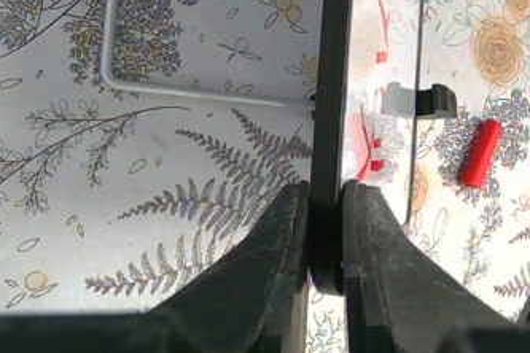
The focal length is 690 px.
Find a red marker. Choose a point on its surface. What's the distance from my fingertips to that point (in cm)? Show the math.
Where the fingertips would meet: pixel (333, 202), depth ≈ 14.9 cm
Red marker: pixel (487, 132), depth ≈ 39.2 cm
Forward = object depth − fingertip depth = 39.2 − 14.9 = 24.3 cm
Right of the fingertips ≈ 8.5 cm
Down from the fingertips ≈ -0.9 cm
Distance = √(forward² + right² + down²) = √(24.3² + 8.5² + (-0.9)²) = 25.8 cm
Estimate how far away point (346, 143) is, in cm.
13.5
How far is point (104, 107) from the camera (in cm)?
28.0
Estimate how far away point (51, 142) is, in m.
0.27
